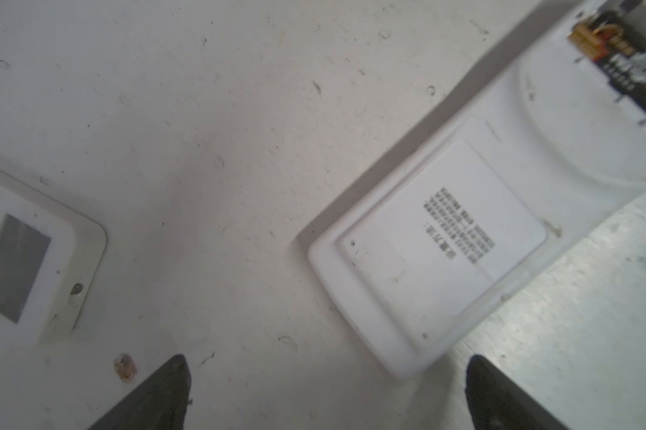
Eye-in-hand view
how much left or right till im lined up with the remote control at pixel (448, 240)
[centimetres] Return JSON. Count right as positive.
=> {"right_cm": 4.2}
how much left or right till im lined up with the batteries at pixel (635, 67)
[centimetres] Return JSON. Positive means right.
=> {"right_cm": 9.5}
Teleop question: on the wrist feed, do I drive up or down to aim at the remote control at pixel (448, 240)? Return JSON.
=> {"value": "up"}
